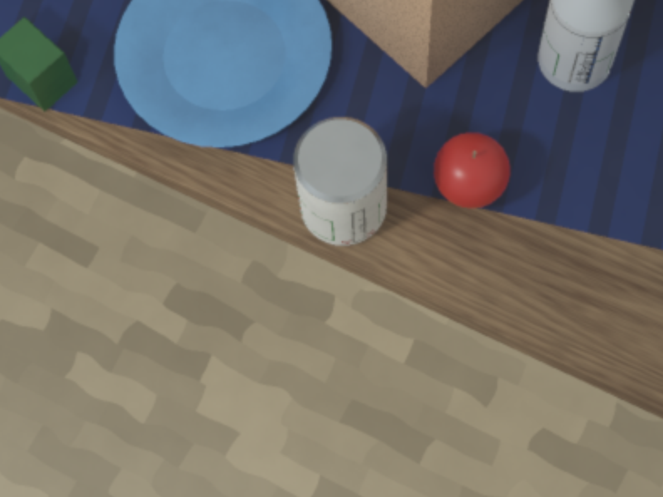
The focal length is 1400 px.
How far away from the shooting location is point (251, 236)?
6.595 ft

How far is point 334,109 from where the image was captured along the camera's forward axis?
1235 mm

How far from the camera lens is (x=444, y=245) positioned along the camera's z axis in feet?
3.91

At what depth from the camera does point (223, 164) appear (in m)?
1.22

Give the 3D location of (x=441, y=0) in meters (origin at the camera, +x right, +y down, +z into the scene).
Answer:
(0.087, -0.197, 1.105)

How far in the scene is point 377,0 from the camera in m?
1.18

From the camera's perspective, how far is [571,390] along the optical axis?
1.92 meters

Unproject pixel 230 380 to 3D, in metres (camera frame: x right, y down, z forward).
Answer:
(-0.140, 0.183, 1.942)

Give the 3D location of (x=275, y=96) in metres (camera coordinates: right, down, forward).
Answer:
(-0.050, -0.135, 1.233)

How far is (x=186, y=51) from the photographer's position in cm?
125.5

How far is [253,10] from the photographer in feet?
4.15

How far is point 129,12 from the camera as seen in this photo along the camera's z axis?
1254mm
